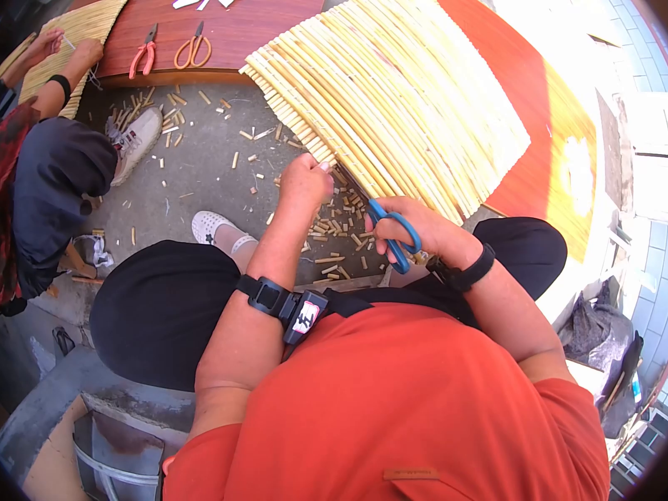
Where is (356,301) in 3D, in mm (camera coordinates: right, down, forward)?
(30, 70, 344)

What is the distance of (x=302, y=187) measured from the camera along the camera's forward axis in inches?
11.59

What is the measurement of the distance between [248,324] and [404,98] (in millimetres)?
385

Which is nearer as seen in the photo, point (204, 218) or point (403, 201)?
point (403, 201)

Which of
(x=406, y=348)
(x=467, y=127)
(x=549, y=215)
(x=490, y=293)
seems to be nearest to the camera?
(x=406, y=348)

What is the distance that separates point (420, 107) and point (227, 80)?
19.10 inches

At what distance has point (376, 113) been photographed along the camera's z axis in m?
0.340

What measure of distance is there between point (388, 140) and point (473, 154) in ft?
0.543

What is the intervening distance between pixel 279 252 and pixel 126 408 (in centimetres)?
59.8

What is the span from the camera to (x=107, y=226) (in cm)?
50.9

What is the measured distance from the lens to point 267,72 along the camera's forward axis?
12.02 inches

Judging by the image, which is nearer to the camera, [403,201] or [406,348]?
[406,348]

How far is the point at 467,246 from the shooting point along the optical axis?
0.269 meters

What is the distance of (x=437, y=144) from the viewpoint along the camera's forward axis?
36.3 centimetres

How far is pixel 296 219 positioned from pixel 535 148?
580mm

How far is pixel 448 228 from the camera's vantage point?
0.275 m

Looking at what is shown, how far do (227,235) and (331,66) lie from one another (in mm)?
410

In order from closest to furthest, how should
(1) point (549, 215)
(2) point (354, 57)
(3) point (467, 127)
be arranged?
(2) point (354, 57)
(3) point (467, 127)
(1) point (549, 215)

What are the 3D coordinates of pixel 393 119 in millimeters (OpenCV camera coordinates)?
(93, -198, 347)

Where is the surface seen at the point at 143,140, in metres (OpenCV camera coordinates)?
(-0.465, -0.264, 0.456)

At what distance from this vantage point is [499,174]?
40.0 centimetres

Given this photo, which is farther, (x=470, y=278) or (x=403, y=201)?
(x=403, y=201)

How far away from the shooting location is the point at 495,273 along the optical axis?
262 millimetres
